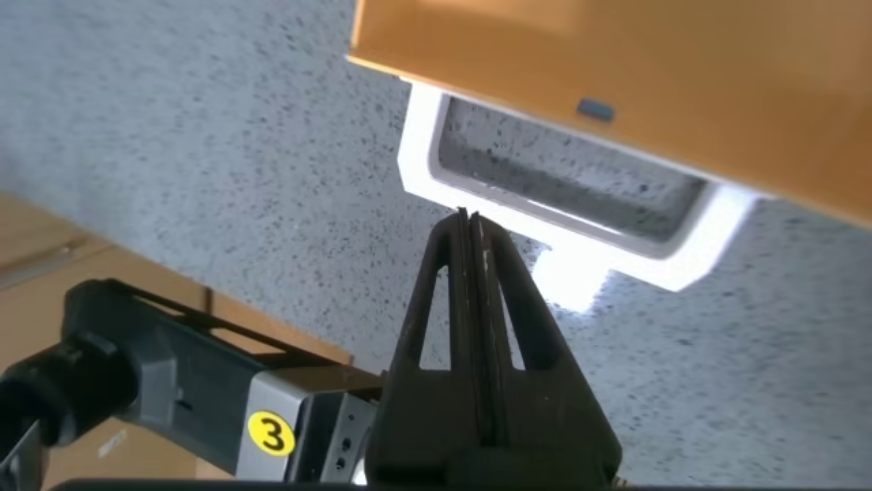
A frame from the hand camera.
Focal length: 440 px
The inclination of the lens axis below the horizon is 62 deg.
